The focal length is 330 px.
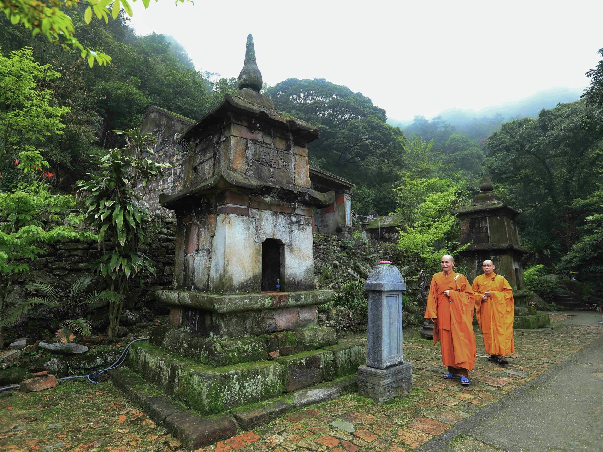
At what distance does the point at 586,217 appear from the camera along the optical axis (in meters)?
18.5

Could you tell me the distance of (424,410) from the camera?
147 inches

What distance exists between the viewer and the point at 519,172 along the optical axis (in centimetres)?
2266

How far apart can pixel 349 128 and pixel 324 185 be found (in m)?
12.1

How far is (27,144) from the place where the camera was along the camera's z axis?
10240 mm

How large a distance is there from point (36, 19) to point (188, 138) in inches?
125

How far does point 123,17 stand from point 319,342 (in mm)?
26993

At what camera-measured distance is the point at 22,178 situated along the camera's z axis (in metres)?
10.3

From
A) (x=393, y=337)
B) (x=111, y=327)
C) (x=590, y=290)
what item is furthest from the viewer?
(x=590, y=290)

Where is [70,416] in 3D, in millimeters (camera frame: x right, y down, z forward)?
(-2438, 2003, 3330)

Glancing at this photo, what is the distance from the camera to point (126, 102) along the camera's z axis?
16696 mm

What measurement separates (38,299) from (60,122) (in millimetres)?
10254

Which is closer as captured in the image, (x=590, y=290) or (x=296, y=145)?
(x=296, y=145)

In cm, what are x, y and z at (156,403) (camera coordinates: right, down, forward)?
(-151, 183, 331)

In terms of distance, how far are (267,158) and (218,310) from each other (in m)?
2.19

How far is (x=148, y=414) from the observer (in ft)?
10.9

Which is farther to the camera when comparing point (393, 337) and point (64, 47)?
point (393, 337)

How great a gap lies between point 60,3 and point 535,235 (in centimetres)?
2648

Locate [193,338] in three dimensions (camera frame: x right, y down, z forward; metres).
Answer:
(-1.32, 1.36, 3.91)

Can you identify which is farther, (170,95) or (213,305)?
(170,95)

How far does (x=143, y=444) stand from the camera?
282 cm

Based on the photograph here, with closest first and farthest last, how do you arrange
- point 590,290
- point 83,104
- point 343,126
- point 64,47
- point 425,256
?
point 64,47 → point 425,256 → point 83,104 → point 590,290 → point 343,126

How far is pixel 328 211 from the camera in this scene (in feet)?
62.0
